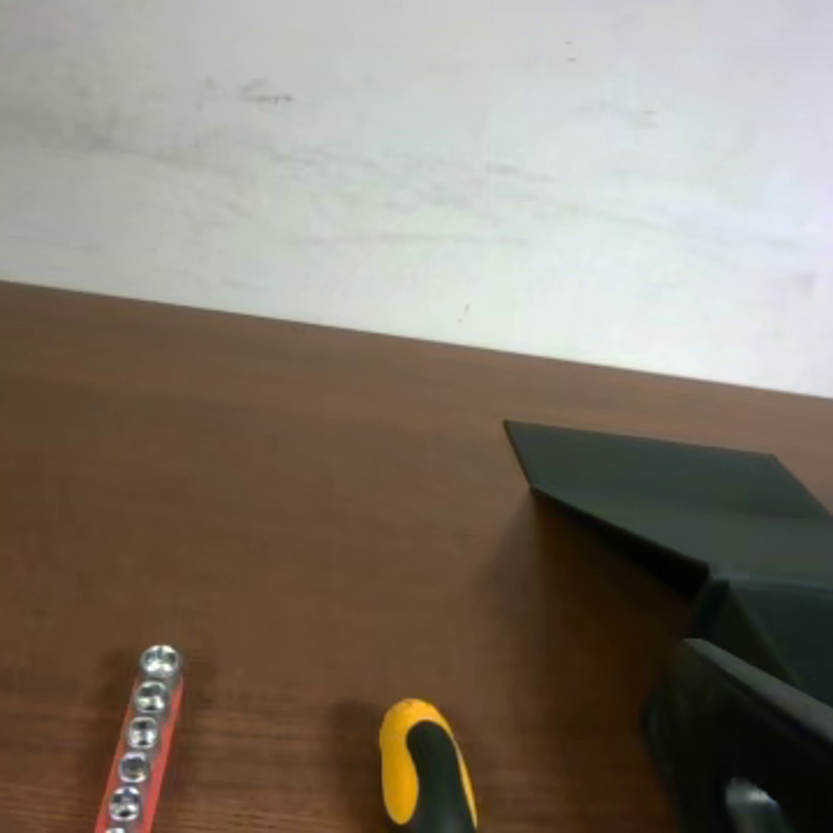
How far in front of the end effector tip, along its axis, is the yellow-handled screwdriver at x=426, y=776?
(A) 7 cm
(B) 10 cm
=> B
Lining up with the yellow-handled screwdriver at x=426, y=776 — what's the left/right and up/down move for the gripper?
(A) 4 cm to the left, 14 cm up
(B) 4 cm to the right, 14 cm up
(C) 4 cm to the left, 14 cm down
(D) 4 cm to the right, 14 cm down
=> D
